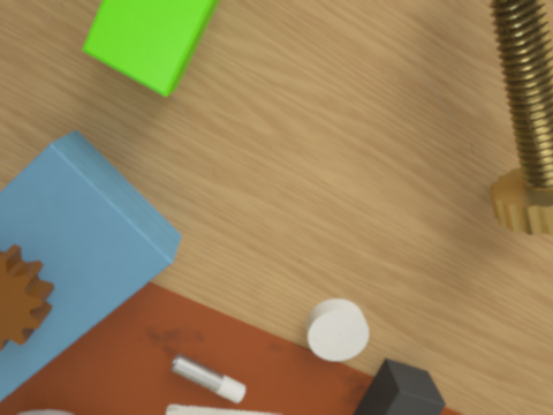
the cap at pixel (336, 330) further from lens than the box at pixel (76, 253)
[A] No [B] Yes
=> [B] Yes
the block at pixel (150, 38) further from lens than point (151, 146)
[A] No [B] Yes
=> [A] No
the battery at pixel (207, 377) further from lens than the bolt at pixel (543, 135)
[A] Yes [B] No
=> [A] Yes
point (474, 224) further from lens than point (25, 93)
[A] No [B] Yes
=> [B] Yes
Taking depth into account, what's the distance between the block at pixel (150, 38) and the box at pixel (76, 253)?
[A] 0.098 m [B] 0.184 m [C] 0.052 m
=> [A] 0.098 m
Depth to point (77, 127), please.
[A] 0.420 m [B] 0.106 m [C] 0.211 m
=> [C] 0.211 m
Give me the depth of point (431, 157).
[A] 0.227 m [B] 0.108 m
=> [A] 0.227 m
